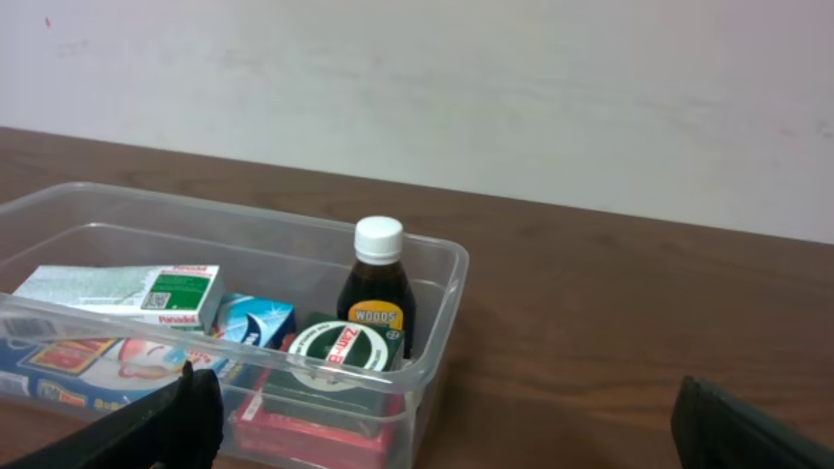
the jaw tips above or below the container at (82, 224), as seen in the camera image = below
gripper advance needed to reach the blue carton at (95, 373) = 145 mm
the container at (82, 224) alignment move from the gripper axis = left 282 mm, down 60 mm
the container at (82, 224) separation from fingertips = 381 mm
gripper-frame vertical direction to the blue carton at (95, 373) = down
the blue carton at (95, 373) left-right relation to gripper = left
